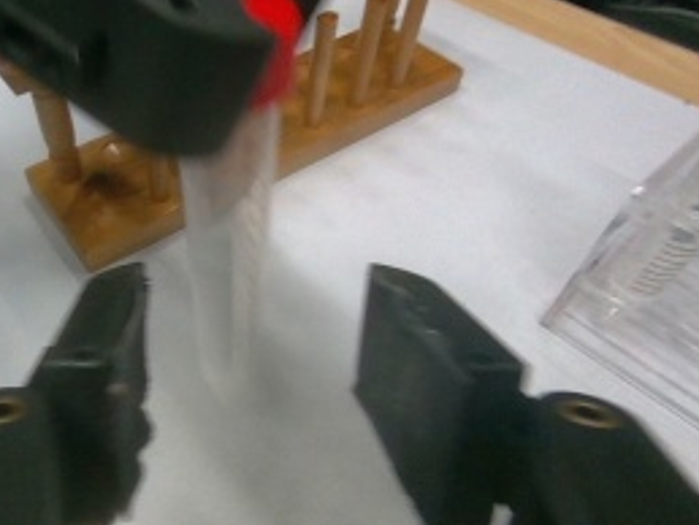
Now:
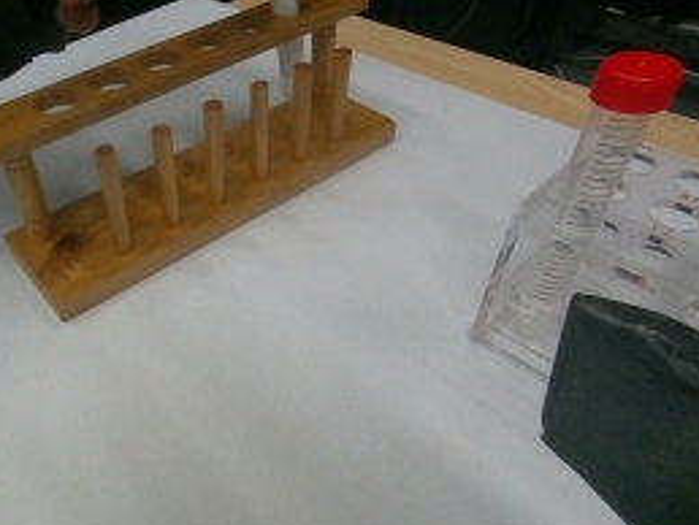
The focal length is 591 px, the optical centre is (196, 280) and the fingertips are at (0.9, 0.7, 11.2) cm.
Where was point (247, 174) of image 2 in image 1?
[299, 118]
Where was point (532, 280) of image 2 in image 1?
[629, 267]
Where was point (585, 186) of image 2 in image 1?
out of view
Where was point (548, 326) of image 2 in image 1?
[636, 318]
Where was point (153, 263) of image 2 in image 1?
[190, 214]
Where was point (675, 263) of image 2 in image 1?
out of view
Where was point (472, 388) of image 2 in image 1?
[540, 378]
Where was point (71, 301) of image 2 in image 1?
[99, 251]
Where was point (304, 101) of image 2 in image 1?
[373, 39]
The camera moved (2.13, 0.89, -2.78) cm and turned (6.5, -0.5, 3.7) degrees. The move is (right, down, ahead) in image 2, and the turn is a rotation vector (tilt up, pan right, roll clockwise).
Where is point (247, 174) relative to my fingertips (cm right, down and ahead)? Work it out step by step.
In image 1: (299, 118)
Lens distortion: small
Corrected for the turn = (299, 118) rotated by (-6.5, 0.5, -3.7) degrees = (293, 182)
Disparity in x = 293 - 247 = 46 px
Pixels from centre = 293 - 196 = 97 px
Depth = (focal length * move right - pixels from centre * move ahead) / disparity = (591 * 2.13 - 97 * (-2.78)) / 46 = (1258.83 - (-269.66)) / 46 = 1528.49 / 46 = 33.2 cm
Right of the camera = (x - centre x) * depth / focal length = (247 - 196) * 33.2 / 591 = 2.9 cm
Down from the camera = (y - centre y) * depth / focal length = (174 - 280) * 33.2 / 591 = -6.0 cm
From the fingertips = (right, down, depth) - fingertips = (2.9, -6.0, 33.2) - (0.9, 0.7, 11.2) = (2.0, -6.7, 22.0) cm
Between the fingers? no
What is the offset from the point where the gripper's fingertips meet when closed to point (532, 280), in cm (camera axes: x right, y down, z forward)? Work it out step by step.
In image 1: (629, 267)
Lens distortion: small
Corrected for the turn = (629, 267) rotated by (-6.5, 0.5, -3.7) degrees = (638, 306)
Disparity in x = 638 - 532 = 106 px
Pixels from centre = 638 - 196 = 442 px
Depth = (focal length * move right - pixels from centre * move ahead) / disparity = (591 * 2.13 - 442 * (-2.78)) / 106 = (1258.83 - (-1228.76)) / 106 = 2487.59 / 106 = 23.5 cm
Right of the camera = (x - centre x) * depth / focal length = (532 - 196) * 23.5 / 591 = 13.4 cm
Down from the camera = (y - centre y) * depth / focal length = (280 - 280) * 23.5 / 591 = 0.0 cm
From the fingertips = (right, down, depth) - fingertips = (13.4, 0.0, 23.5) - (0.9, 0.7, 11.2) = (12.5, -0.7, 12.3) cm
Between the fingers? no
